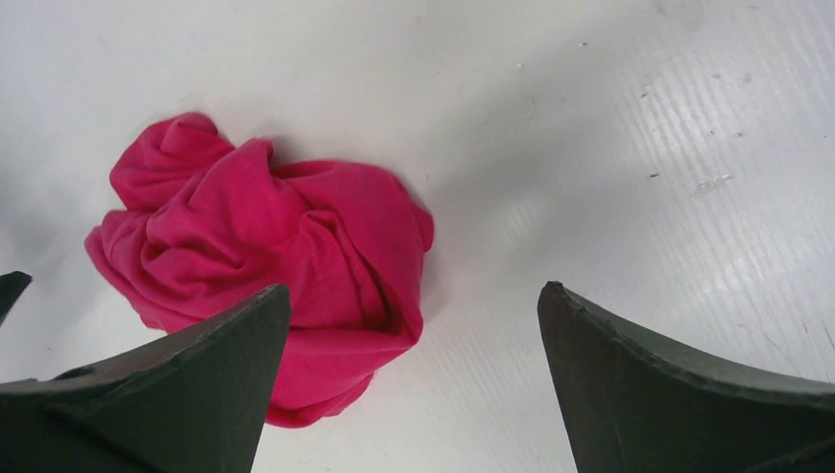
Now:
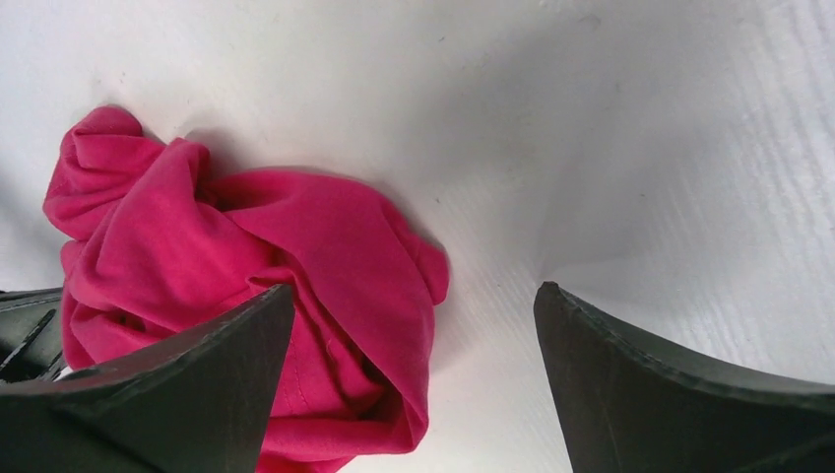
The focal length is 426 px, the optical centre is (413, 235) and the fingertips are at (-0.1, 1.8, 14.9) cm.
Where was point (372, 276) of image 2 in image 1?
[387, 219]
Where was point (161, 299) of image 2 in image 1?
[229, 234]
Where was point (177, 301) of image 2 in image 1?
[239, 238]
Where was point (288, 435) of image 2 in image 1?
[319, 339]
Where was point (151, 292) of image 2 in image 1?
[224, 228]
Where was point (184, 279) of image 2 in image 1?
[247, 223]
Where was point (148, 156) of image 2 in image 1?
[219, 150]
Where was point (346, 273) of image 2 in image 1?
[371, 215]
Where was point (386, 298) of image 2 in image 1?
[396, 234]
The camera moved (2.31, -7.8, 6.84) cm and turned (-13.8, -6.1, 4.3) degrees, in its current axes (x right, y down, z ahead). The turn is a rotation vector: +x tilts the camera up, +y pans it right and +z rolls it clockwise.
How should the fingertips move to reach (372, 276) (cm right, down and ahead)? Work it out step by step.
In image 1: (387, 219)
Lens distortion: small
With the camera's turn undone = (387, 219) rotated by (13.8, 6.1, -4.3) degrees = (427, 114)
Shift in y = 114 − 276 = -162 px
Pixels from centre = 114 − 235 = -121 px
Depth = (focal length × move down − pixels from centre × move ahead) ÷ shift = (426 × (-7.8) − (-121) × 6.84) ÷ (-162) = (-3322.8 − (-827.64)) ÷ (-162) = -2495.16 ÷ (-162) = 15.4 cm
Right of the camera = (x − centre x) × depth ÷ focal length = (372 − 413) × 15.4 ÷ 426 = -1.5 cm
Down from the camera = (y − centre y) × depth ÷ focal length = (276 − 235) × 15.4 ÷ 426 = 1.5 cm
Offset = (right, down, depth) − fingertips = (-1.5, 1.5, 15.4) − (-0.1, 1.8, 14.9) = (-1.4, -0.3, 0.5) cm
If I closed now, would that point be between the fingertips? maybe
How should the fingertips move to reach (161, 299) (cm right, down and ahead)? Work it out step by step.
In image 1: (229, 234)
Lens distortion: small
With the camera's turn undone = (229, 234) rotated by (13.8, 6.1, -4.3) degrees = (273, 144)
Shift in y = 144 − 299 = -155 px
Pixels from centre = 144 − 235 = -91 px
Depth = (focal length × move down − pixels from centre × move ahead) ÷ shift = (426 × (-7.8) − (-91) × 6.84) ÷ (-155) = (-3322.8 − (-622.44)) ÷ (-155) = -2700.36 ÷ (-155) = 17.4 cm
Right of the camera = (x − centre x) × depth ÷ focal length = (161 − 413) × 17.4 ÷ 426 = -10.3 cm
Down from the camera = (y − centre y) × depth ÷ focal length = (299 − 235) × 17.4 ÷ 426 = 2.6 cm
Offset = (right, down, depth) − fingertips = (-10.3, 2.6, 17.4) − (-0.1, 1.8, 14.9) = (-10.2, 0.8, 2.5) cm
If I closed now, would that point be between the fingertips? no
